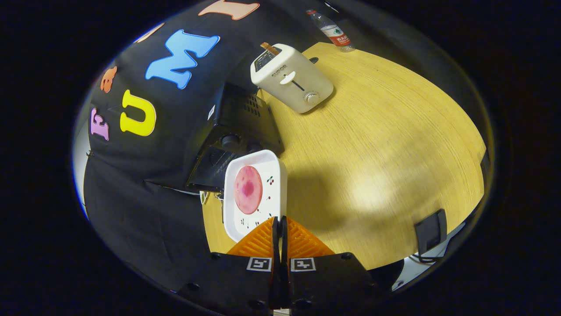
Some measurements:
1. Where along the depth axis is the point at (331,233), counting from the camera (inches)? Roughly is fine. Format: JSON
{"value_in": 8}
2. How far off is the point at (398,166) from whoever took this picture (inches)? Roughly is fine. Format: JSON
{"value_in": 7}
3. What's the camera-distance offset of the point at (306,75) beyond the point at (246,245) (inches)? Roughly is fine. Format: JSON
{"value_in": 6}
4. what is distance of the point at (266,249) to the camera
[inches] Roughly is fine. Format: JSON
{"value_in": 3}
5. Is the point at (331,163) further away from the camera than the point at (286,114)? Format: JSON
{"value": false}
